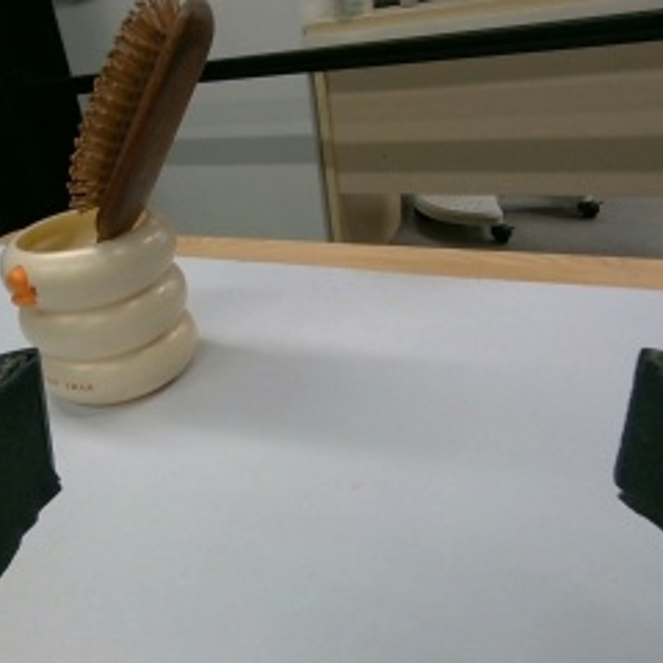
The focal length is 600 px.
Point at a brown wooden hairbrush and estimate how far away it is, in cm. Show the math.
Pixel: (147, 81)
Opposite edges: (93, 95), (175, 129)
Apparent span = √((175 - 93)² + (129 - 95)²) = 89 px
True span ≈ 4.2 cm
Depth = focal length × true span / apparent span = 600 × 4.2 / 89 = 28.3 cm
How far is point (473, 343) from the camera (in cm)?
36.3
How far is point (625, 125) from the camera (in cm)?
124.5
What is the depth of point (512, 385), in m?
0.322
